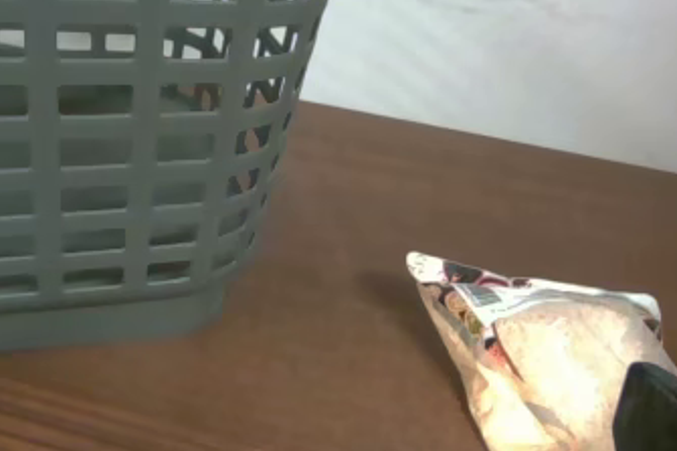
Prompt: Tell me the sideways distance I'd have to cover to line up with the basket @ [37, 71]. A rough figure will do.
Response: Left by 8 centimetres.

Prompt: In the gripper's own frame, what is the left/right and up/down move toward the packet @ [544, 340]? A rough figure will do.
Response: Right by 13 centimetres; down by 14 centimetres.

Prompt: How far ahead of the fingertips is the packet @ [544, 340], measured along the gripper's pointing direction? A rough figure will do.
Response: 18 centimetres.

